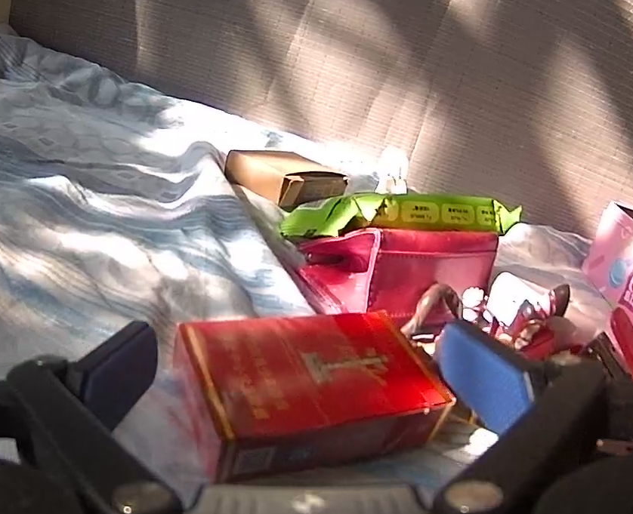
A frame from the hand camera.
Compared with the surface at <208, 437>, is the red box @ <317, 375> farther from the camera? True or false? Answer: true
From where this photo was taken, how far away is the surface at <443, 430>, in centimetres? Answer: The surface at <443, 430> sits about 22 cm away.
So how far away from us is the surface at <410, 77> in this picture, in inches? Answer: The camera is 19 in from the surface at <410, 77>.
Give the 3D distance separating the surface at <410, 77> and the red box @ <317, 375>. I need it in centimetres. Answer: About 37 cm apart.
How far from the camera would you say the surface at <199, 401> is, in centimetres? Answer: Looks like 17 cm.
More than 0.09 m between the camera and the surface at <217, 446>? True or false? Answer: true
